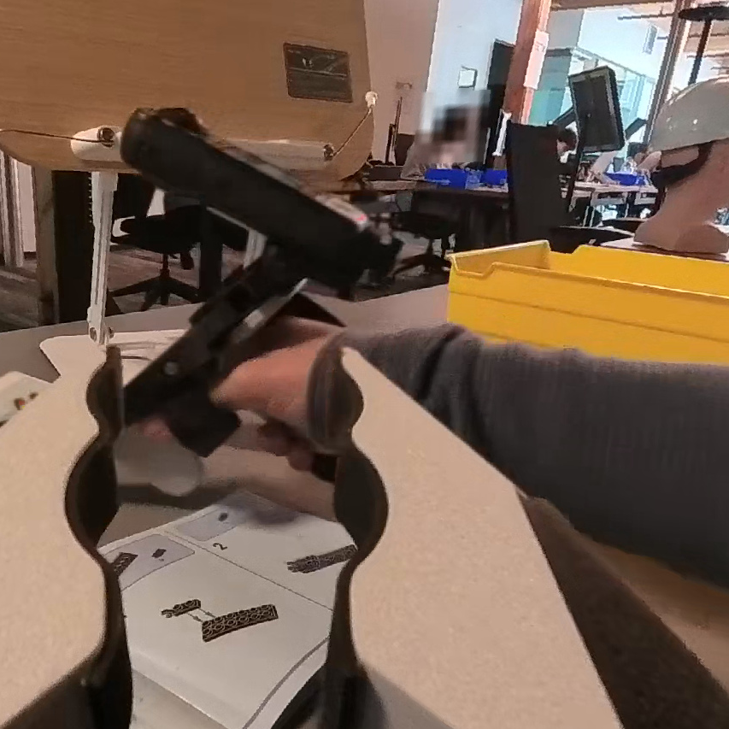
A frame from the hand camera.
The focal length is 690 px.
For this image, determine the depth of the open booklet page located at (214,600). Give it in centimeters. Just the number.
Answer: 24.1
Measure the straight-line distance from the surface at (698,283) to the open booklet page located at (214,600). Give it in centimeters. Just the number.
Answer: 54.4
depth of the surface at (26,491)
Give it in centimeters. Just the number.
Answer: 8.5
